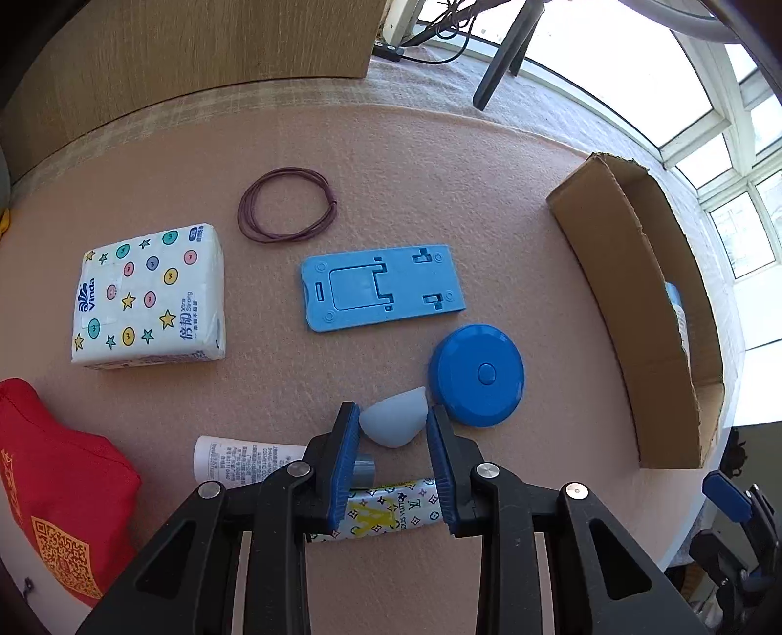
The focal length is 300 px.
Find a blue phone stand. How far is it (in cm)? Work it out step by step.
Pixel: (381, 288)
Edge pixels: (303, 296), (457, 273)
Span in the image = √((457 − 303)² + (296 − 273)²) = 156 px
Real span ≈ 7.7 cm
Depth = focal length × real span / span in the image = 300 × 7.7 / 156 = 14.8 cm
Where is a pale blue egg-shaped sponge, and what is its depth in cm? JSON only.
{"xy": [395, 423], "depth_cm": 12.1}
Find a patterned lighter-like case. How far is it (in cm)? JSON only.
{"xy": [391, 508], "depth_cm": 10.6}
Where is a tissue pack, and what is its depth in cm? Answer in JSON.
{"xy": [149, 296], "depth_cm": 8.6}
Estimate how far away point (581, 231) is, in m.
0.182
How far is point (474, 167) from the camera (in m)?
0.190
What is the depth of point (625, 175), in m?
0.199
